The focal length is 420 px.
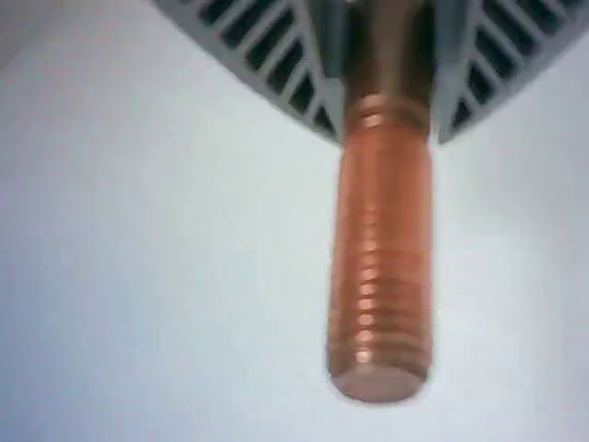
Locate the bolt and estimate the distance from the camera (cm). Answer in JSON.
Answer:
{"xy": [382, 277], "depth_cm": 6.1}

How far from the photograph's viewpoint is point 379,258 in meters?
0.063

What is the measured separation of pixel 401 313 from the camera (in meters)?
0.060

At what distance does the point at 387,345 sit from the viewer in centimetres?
5.8

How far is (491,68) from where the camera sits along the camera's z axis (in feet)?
0.220

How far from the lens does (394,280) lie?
6.1cm
